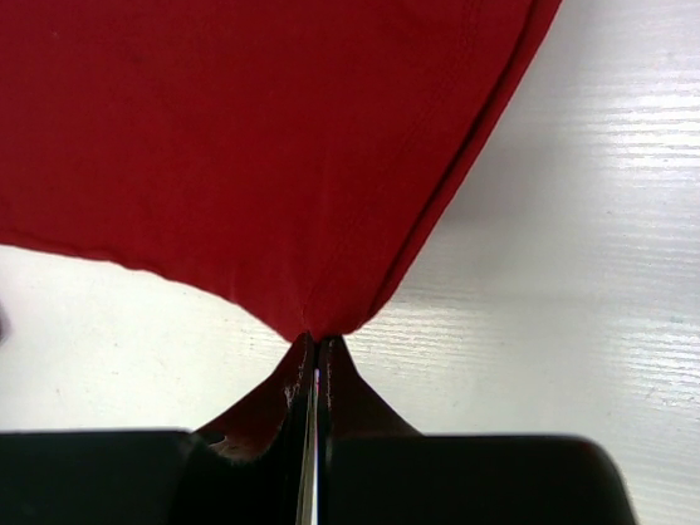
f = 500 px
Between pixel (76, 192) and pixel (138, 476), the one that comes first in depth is pixel (138, 476).
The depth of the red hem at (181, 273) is 27.8 centimeters.
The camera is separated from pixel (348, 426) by 7.9 centimeters.
